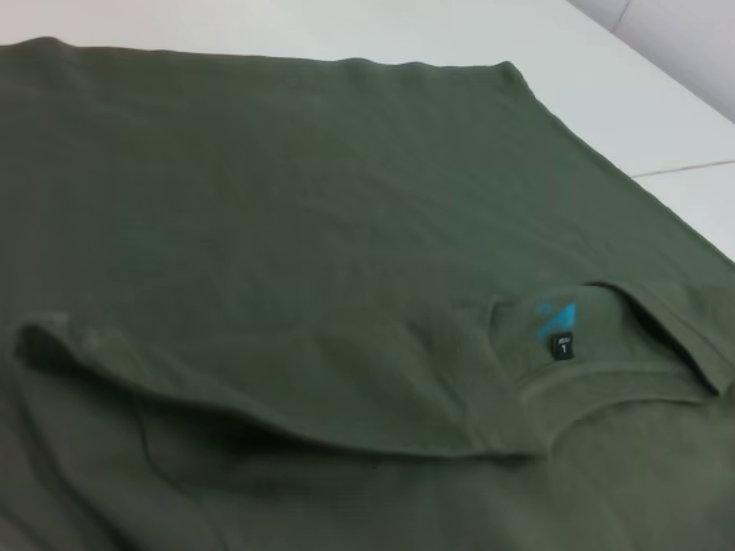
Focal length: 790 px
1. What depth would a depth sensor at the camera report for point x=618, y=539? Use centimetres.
32.7 centimetres
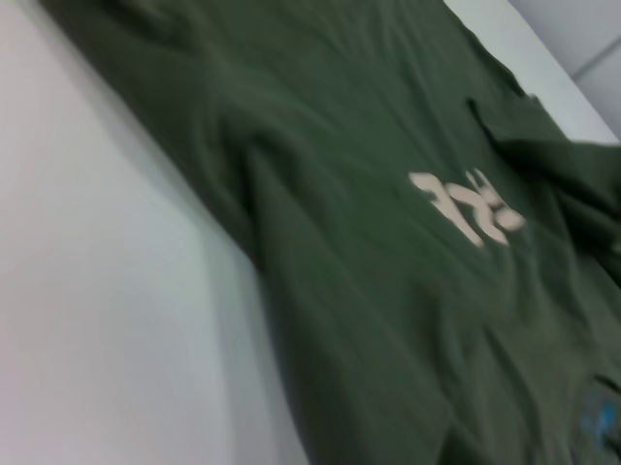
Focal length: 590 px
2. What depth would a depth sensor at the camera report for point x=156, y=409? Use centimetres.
17.0 centimetres
